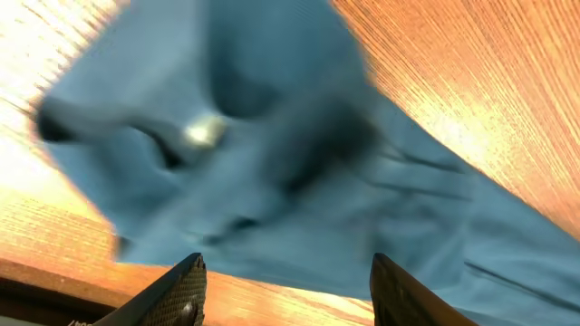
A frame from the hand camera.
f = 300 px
Need the left-right offset of the blue cloth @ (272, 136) wrt the fingertips. (Unit: centimeters)
1.1cm to the left

What's the approach-axis offset to the blue cloth from the fingertips?
A. 10.5cm
B. 6.1cm
A

how far up or down should you move the gripper, in its own frame, to line up on the blue cloth (centimeters)?
0.6cm up

